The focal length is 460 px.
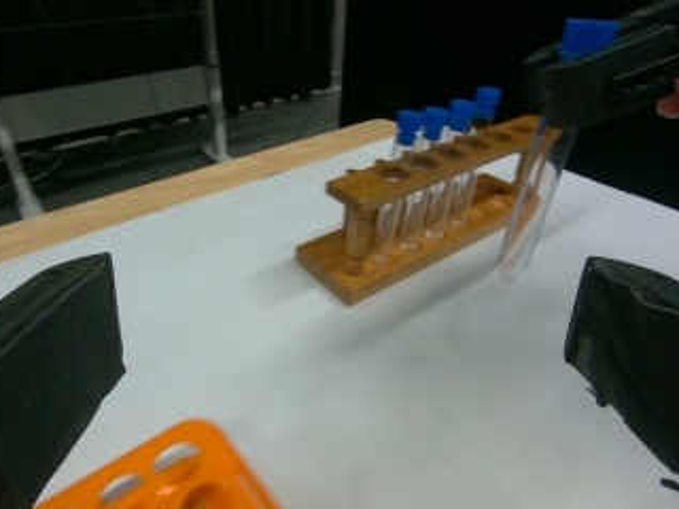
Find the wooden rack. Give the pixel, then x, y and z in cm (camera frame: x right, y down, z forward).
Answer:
(423,219), at (6.6, -2.8, 37.4)

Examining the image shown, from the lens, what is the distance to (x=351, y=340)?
0.307m

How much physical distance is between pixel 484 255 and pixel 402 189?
128 mm

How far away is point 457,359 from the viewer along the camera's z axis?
0.300 metres

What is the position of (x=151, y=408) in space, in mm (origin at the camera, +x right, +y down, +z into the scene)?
(-107, 88, 253)

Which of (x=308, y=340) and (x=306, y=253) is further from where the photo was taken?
(x=306, y=253)

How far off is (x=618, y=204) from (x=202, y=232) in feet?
1.335

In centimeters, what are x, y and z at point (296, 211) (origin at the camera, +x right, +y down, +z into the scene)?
(-4.2, -4.1, 43.8)

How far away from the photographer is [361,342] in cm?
30.6

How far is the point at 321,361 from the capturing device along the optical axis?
0.953ft

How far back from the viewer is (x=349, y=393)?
272 millimetres

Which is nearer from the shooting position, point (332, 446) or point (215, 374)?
point (332, 446)

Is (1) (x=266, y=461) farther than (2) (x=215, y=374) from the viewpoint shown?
No

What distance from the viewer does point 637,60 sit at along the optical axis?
16.3 centimetres

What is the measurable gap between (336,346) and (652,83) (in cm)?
21.0

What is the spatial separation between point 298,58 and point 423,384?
251.5 cm

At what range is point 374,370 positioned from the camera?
0.947 ft

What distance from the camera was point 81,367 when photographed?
0.072m
